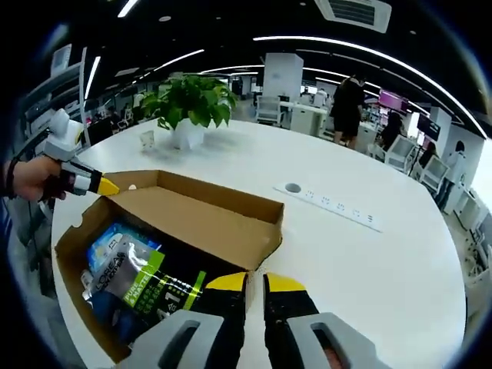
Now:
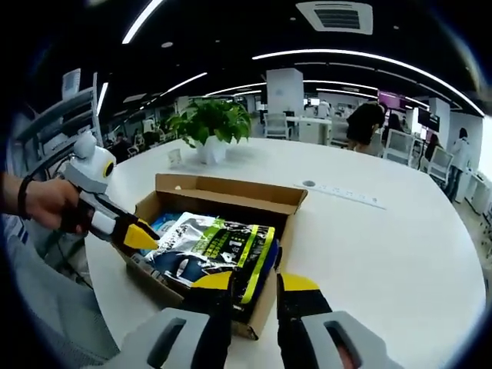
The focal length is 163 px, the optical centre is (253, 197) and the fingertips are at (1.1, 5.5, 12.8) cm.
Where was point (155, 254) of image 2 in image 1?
[94, 289]
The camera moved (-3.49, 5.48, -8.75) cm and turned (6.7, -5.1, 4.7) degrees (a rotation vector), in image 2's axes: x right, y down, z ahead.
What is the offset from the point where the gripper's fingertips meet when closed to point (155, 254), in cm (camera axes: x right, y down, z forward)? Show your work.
Same point in image 1: (94, 289)
Lens distortion: too large to triangulate
Depth ≈ 18.6 cm
Right of the camera ≈ -13.5 cm
Down from the camera ≈ 7.8 cm
Offset = (right, down, depth) - fingertips = (-13.5, 7.8, 18.6) - (1.1, 5.5, 12.8) = (-14.6, 2.3, 5.8) cm
Is that point where the fingertips would close? no
